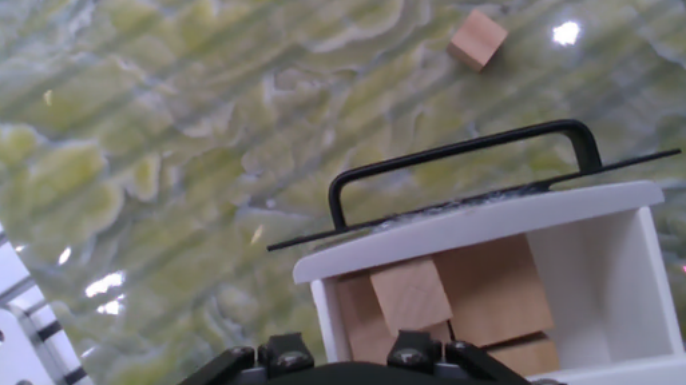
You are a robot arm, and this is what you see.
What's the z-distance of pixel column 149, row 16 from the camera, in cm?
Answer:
Looks like 46.9 cm.
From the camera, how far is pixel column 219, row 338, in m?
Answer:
Maybe 0.471 m.
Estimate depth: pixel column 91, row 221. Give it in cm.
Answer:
Roughly 47.5 cm.
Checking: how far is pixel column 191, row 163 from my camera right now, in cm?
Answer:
Around 46.9 cm.
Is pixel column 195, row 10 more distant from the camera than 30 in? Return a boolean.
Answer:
false
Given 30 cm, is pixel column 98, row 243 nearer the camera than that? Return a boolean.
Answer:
false
